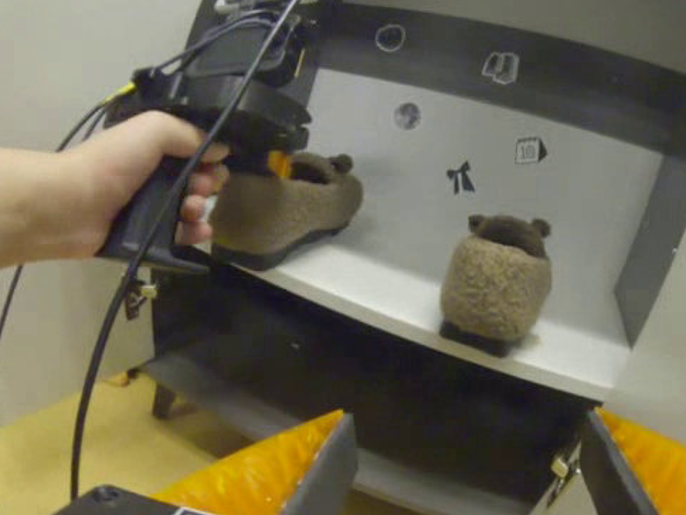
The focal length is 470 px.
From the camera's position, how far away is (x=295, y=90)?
0.617 meters

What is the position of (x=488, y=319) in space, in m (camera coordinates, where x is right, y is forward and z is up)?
(0.095, 0.287, -0.048)

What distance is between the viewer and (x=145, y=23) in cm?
33.9

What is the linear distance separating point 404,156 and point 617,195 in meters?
0.287

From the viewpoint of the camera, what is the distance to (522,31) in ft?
1.588

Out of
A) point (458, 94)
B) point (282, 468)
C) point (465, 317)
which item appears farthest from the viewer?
point (458, 94)

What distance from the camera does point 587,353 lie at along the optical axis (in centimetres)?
32.1

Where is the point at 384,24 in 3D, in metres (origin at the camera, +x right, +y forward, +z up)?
(0.038, 0.573, 0.375)

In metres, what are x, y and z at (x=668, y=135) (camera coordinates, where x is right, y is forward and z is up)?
(0.378, 0.420, 0.169)

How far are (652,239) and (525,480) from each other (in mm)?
324

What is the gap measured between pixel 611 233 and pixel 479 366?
281 mm

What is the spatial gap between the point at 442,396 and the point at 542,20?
56.9cm

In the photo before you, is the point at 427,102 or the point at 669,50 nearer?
the point at 669,50

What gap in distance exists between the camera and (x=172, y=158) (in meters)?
0.239

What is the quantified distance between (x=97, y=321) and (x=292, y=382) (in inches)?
9.74

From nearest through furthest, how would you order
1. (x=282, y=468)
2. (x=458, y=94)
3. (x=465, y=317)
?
(x=282, y=468)
(x=465, y=317)
(x=458, y=94)

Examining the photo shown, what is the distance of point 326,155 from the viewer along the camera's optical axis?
25.85 inches

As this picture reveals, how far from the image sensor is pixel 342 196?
0.446 metres

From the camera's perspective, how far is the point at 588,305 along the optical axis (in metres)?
0.438

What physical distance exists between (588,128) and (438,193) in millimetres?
219

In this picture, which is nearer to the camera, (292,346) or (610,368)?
(610,368)

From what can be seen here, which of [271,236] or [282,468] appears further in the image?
[271,236]

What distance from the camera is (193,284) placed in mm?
564
